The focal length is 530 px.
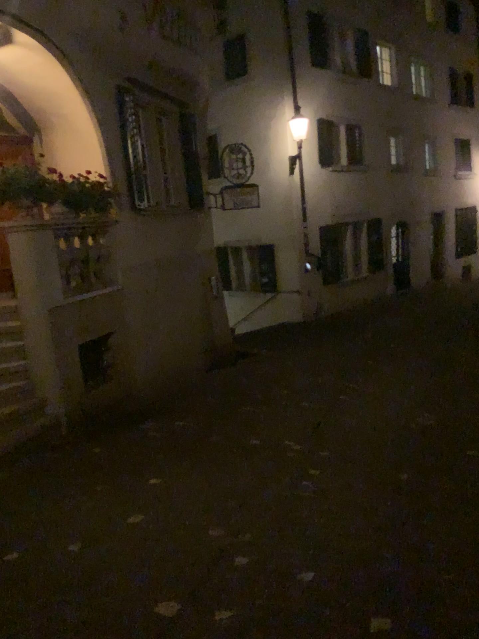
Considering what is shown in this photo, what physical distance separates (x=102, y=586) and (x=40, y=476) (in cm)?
179

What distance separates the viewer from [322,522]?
348cm

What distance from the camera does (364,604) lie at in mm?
2582

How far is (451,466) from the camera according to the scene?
426cm

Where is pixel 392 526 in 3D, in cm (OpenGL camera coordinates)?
(97, -136, -335)

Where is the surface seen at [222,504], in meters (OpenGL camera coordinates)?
(-0.12, -1.40, -3.86)

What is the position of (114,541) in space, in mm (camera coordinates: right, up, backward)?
(-783, -1451, -3340)

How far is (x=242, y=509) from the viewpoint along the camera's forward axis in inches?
148

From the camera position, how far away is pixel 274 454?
4.86 metres

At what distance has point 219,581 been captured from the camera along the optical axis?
9.41 feet

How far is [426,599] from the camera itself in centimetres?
260

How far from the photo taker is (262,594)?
2.73m

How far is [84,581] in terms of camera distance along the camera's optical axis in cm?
291

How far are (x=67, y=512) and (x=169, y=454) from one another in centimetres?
130
